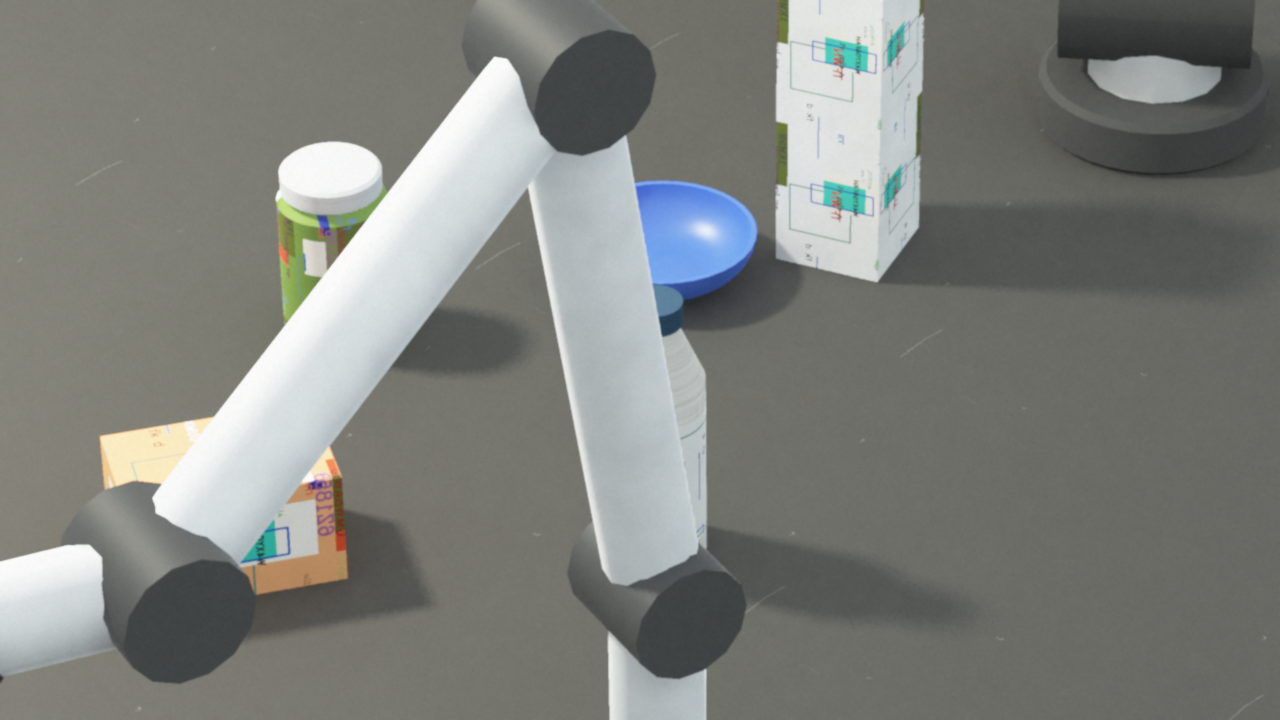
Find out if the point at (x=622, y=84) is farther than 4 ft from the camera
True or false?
True.
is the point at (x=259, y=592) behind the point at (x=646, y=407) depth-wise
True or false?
True.
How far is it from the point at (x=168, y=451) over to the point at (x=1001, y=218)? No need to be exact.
Roughly 2 ft.
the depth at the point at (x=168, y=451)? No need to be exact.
8 ft or so.
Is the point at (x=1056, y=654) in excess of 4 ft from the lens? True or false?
True.
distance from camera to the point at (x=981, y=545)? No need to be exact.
The camera is 8 ft from the point at (x=981, y=545).
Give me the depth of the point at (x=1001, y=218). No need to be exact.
It's 9 ft away.
